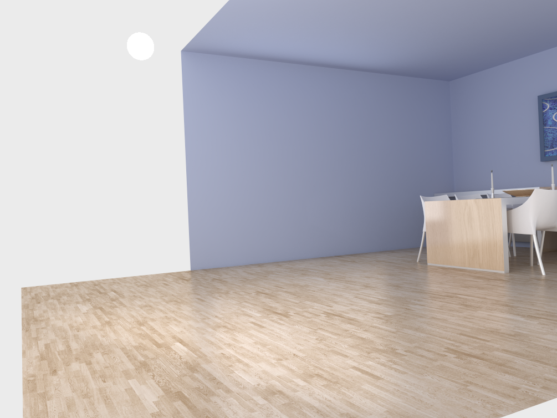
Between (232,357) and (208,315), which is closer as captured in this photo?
(232,357)

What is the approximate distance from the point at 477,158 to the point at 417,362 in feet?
20.5

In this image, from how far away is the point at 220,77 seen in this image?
20.6 feet

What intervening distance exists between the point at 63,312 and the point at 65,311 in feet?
0.14

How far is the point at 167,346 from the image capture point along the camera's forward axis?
8.65 feet

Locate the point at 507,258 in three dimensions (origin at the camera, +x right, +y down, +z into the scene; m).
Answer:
(2.19, 0.47, 4.70)

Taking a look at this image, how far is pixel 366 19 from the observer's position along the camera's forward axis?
5.27 metres

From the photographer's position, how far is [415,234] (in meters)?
7.74

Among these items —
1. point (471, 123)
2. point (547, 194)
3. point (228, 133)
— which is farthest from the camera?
point (471, 123)

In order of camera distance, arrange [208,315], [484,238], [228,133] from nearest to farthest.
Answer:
[208,315] → [484,238] → [228,133]

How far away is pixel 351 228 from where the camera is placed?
7169 millimetres

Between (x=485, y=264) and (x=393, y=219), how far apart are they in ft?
8.93

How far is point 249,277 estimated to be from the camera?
5175mm

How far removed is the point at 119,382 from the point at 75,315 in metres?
1.67

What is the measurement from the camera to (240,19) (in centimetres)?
511

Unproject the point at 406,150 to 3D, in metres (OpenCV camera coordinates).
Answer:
(2.01, -0.92, 7.69)

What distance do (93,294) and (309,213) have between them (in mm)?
3241

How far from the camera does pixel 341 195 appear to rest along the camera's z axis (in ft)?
23.3

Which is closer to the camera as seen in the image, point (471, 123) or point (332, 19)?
point (332, 19)

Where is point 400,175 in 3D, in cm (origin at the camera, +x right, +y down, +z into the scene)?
(189, -52, 762)

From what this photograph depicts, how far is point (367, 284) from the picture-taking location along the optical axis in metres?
4.40

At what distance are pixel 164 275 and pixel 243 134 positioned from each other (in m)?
2.06

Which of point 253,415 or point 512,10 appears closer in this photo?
point 253,415
